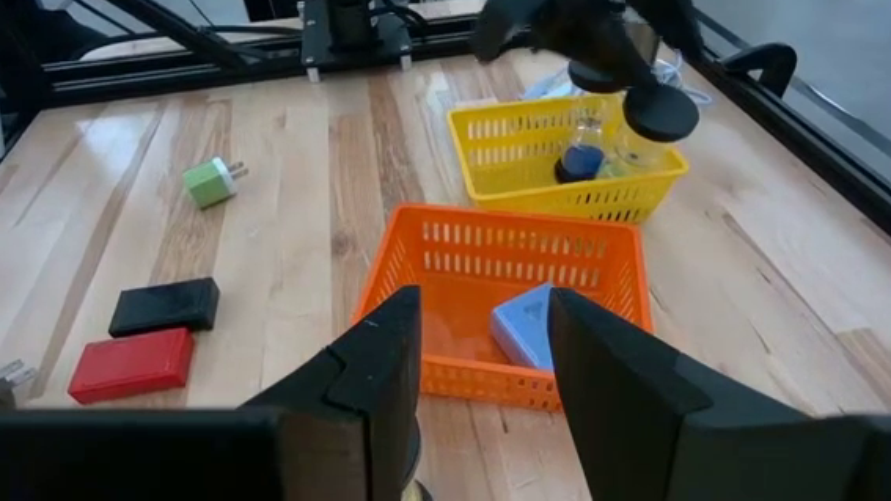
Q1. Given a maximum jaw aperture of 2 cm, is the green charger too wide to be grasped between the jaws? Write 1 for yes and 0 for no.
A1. 1

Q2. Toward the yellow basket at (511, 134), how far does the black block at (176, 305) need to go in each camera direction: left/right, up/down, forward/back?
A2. right: 23.5 cm, up: 12.9 cm, forward: 9.4 cm

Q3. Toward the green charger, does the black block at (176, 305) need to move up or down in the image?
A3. up

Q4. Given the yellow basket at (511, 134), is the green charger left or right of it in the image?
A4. left

